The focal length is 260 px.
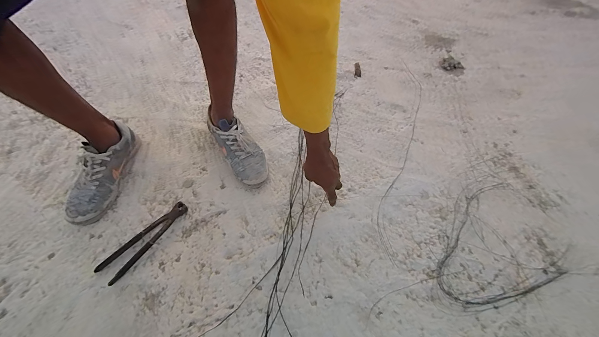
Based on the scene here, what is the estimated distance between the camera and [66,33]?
1.027 m

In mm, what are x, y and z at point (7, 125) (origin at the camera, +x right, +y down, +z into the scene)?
(-894, -132, 788)

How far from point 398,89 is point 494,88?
39.1 centimetres

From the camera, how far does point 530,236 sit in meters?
0.667

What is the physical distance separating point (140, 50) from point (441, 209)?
3.897ft

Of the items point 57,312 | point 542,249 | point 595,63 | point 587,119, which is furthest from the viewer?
point 595,63

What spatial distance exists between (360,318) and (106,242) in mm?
601

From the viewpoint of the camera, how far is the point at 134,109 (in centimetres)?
84.0

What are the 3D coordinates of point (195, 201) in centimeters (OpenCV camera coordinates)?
(-27.0, 8.6, 67.2)

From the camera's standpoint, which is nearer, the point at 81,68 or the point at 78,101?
the point at 78,101

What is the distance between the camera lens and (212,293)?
21.81 inches

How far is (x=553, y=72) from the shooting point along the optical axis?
1.063 metres

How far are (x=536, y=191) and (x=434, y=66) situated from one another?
1.998 ft

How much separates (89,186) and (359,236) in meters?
0.680

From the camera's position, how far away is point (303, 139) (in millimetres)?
797

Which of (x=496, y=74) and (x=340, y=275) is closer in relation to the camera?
(x=340, y=275)

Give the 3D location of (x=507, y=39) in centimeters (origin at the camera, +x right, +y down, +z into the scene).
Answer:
(94.4, -58.3, 116.7)

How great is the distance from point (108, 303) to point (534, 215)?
3.479 ft

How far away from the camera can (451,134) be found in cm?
87.3

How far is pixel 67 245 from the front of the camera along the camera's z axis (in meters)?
0.594

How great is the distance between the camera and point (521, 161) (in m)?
0.806

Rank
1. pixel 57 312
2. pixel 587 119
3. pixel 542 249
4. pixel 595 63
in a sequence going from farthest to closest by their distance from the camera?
pixel 595 63, pixel 587 119, pixel 542 249, pixel 57 312

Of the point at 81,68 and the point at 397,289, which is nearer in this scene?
the point at 397,289
